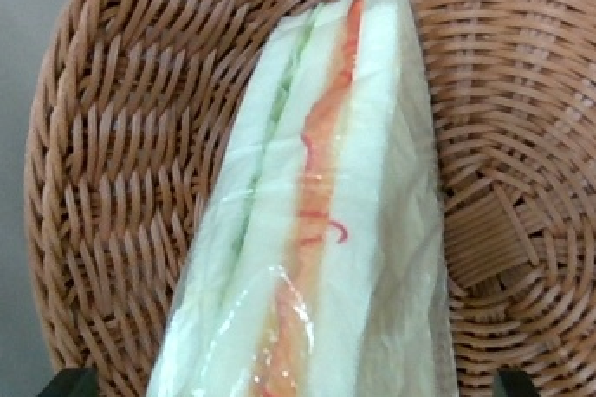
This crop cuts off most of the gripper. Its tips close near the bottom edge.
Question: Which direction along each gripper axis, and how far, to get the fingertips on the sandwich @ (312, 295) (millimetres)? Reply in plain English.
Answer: In gripper coordinates, the offset from the fingertips to the sandwich @ (312, 295) is 4 millimeters right, 26 millimeters up and 12 millimeters back.

